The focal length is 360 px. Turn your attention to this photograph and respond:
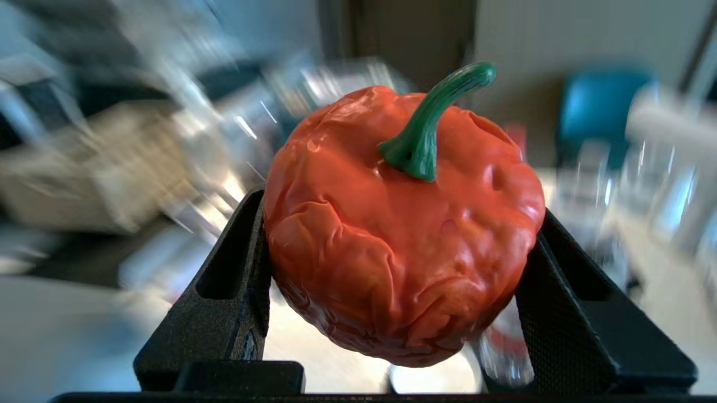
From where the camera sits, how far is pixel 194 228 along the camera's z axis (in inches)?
28.56

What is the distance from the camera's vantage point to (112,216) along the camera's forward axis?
73.4 centimetres

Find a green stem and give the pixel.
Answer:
(431, 120)

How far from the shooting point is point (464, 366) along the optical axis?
452mm

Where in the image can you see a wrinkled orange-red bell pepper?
(392,268)

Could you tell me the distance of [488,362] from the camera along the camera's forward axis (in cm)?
44.2

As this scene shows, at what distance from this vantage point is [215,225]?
2.341 feet

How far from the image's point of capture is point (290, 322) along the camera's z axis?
1.750ft
